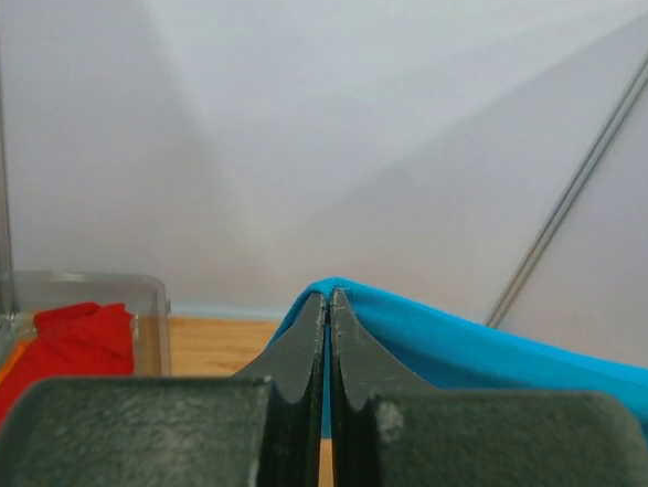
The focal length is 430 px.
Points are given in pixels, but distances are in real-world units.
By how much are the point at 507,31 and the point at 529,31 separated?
48 millimetres

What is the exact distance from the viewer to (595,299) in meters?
0.971

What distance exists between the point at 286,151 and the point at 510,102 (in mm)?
484

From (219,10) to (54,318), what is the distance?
619 millimetres

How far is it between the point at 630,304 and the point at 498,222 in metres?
0.329

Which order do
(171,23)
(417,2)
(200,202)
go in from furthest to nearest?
(200,202), (417,2), (171,23)

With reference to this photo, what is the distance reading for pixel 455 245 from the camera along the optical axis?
3.505 ft

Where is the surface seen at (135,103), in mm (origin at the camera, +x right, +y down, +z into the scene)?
(-318, -236, 725)

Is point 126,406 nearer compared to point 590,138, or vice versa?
point 126,406

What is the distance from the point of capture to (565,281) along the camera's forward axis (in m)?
1.050

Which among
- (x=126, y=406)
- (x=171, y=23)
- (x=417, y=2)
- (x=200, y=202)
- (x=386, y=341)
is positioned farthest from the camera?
(x=200, y=202)

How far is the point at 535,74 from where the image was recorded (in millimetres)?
873

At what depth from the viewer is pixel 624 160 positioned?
3.089 ft

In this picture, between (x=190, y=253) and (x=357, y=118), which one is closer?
(x=357, y=118)

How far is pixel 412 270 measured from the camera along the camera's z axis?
42.31 inches

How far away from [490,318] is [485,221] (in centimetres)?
34.9

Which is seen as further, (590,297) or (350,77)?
(590,297)

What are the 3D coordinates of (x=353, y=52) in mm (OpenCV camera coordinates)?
(53, -342, 766)

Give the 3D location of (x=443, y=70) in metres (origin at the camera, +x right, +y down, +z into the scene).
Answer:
(0.230, -0.334, 0.822)

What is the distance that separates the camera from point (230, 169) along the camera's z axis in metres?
0.826

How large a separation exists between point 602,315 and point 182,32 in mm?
1025

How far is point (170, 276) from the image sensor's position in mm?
921

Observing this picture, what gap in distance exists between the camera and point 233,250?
0.922 m
